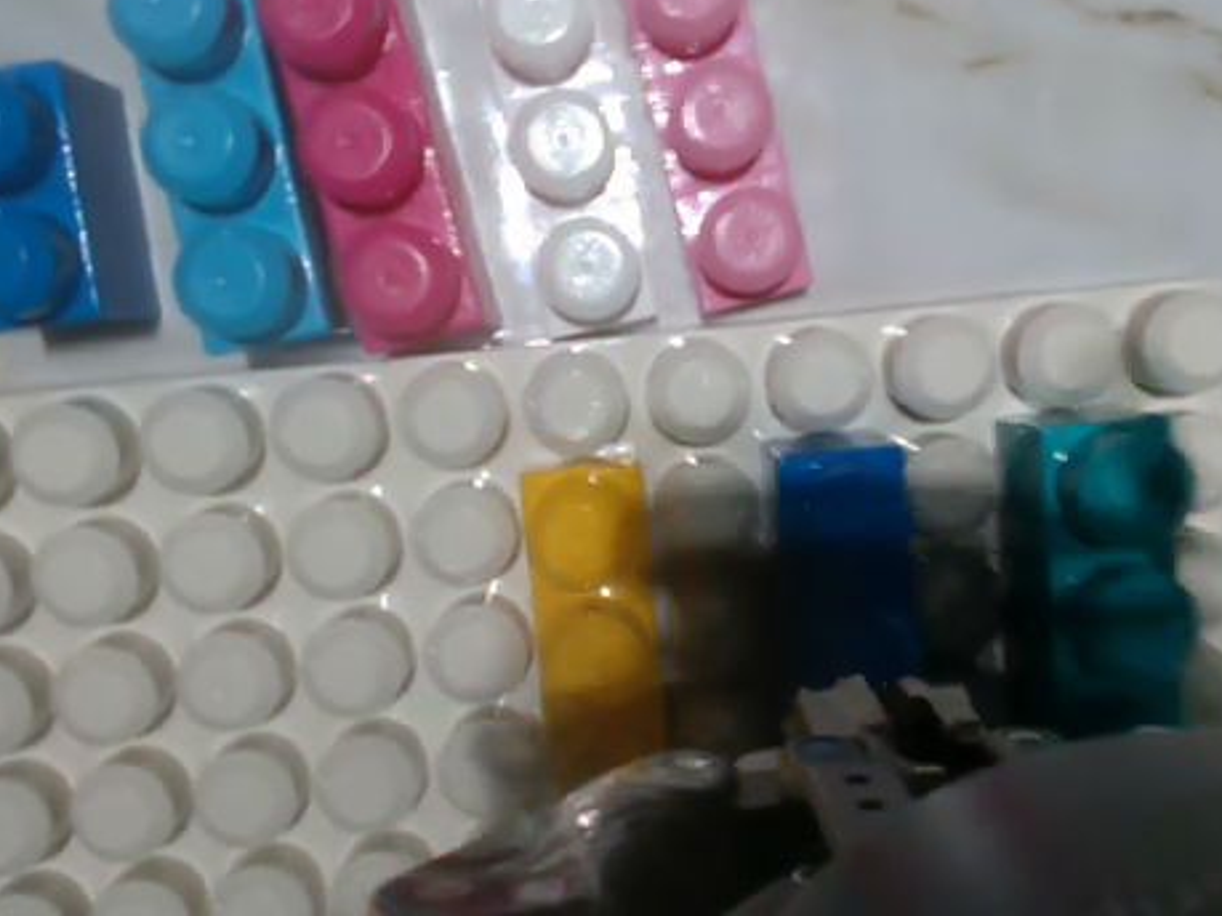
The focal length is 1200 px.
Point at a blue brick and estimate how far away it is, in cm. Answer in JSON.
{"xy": [22, 134], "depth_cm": 27.8}
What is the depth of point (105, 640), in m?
0.311
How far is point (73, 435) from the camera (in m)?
0.297
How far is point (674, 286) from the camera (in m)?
0.334
